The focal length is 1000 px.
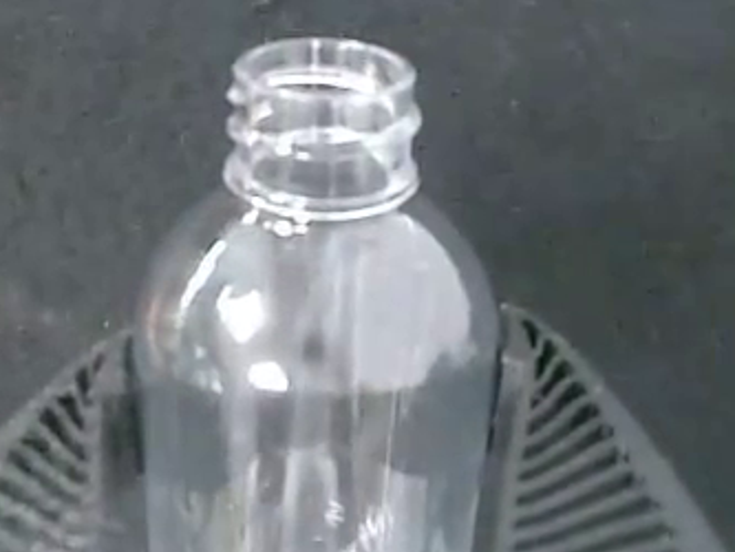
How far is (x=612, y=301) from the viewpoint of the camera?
21.9 cm

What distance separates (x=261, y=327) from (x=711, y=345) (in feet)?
0.437

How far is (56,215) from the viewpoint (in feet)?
0.746

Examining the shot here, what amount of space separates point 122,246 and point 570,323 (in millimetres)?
101

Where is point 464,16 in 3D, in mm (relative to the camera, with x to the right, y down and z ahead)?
(23, -62, 236)

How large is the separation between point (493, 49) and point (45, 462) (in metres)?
0.161

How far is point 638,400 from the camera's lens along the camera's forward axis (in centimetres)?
21.4

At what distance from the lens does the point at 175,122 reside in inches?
9.13

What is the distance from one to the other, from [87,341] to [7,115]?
59mm

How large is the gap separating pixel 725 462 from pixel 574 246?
54 millimetres

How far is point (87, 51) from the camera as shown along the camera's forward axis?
237mm

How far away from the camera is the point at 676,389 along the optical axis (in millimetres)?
214

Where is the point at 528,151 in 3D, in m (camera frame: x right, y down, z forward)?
(0.037, -0.028, 0.228)

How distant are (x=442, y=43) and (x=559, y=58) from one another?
0.090ft

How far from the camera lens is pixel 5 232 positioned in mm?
227

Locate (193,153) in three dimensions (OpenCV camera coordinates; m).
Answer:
(-0.040, -0.028, 0.230)

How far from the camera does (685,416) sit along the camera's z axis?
21.3 cm

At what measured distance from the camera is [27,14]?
0.240m
